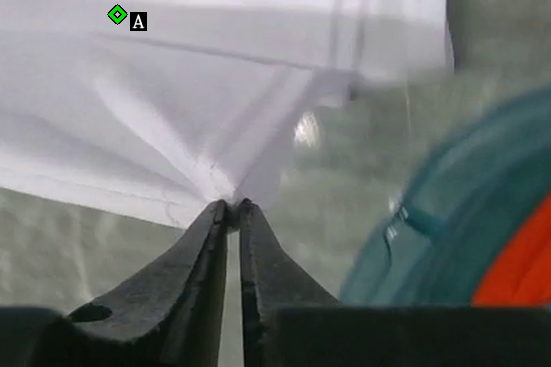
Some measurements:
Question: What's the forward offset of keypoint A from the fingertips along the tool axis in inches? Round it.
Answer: Around 6 inches to go.

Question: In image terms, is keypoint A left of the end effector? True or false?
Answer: true

